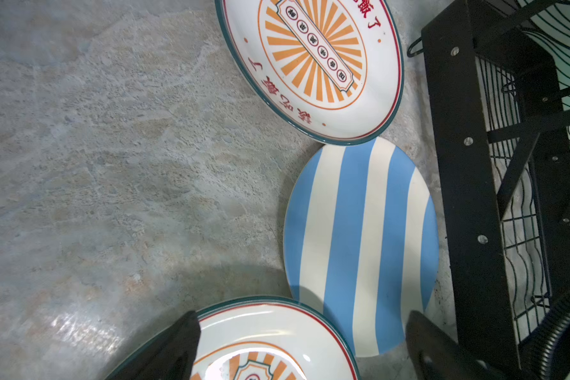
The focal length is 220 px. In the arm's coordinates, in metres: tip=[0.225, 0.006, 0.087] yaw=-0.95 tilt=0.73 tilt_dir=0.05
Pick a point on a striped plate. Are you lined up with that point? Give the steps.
Striped plate: at (361, 237)
Spot straight below the gripper: (253, 280)
Error right in the image: about 0.108 m
Error up in the image: about 0.029 m
Image right, in the arm's axes = (cos(yaw), sin(yaw)) = (cos(-0.95), sin(-0.95)) = (0.582, -0.813)
Image up, in the arm's axes = (-sin(yaw), cos(yaw)) = (0.813, 0.582)
Move = error right * image right + error up * image up = 0.108 * (0.582, -0.813) + 0.029 * (0.813, 0.582) = (0.086, -0.071) m
Goal = tip + move = (0.225, 0.006) + (0.086, -0.071) = (0.311, -0.065) m
Distance to move = sqrt(0.086^2 + (-0.071)^2) = 0.112 m
Lined up (within 0.02 m)? 0.112 >= 0.02, so no
